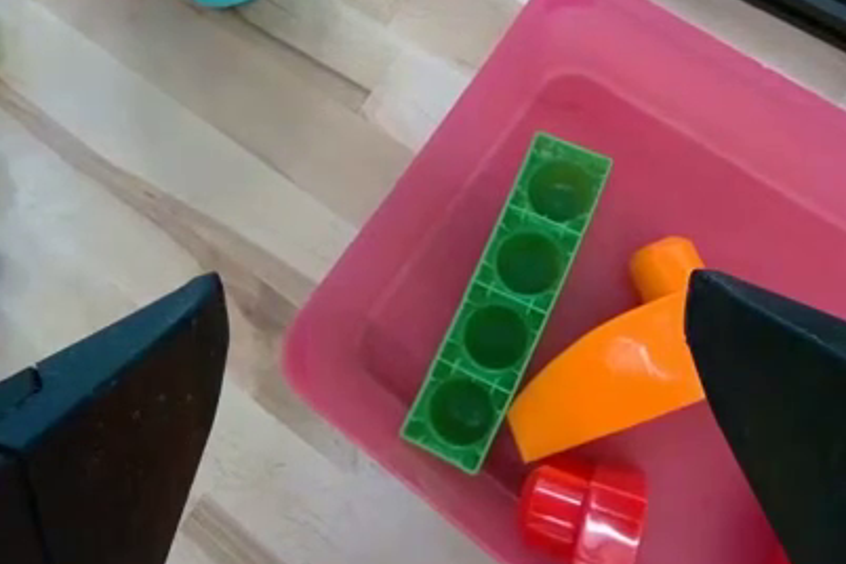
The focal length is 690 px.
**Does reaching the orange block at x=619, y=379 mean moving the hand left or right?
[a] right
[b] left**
[a] right

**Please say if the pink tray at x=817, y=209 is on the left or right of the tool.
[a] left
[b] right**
[b] right

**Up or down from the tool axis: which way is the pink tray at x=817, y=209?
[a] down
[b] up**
[a] down

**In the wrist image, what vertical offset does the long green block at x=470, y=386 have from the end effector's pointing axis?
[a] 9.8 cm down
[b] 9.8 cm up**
[a] 9.8 cm down

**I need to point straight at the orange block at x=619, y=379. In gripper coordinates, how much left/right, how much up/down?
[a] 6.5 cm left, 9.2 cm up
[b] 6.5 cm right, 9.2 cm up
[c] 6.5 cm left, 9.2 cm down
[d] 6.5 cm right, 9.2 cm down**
[d] 6.5 cm right, 9.2 cm down

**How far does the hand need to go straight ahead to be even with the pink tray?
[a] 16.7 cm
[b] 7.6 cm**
[a] 16.7 cm

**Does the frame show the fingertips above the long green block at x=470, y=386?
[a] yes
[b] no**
[a] yes

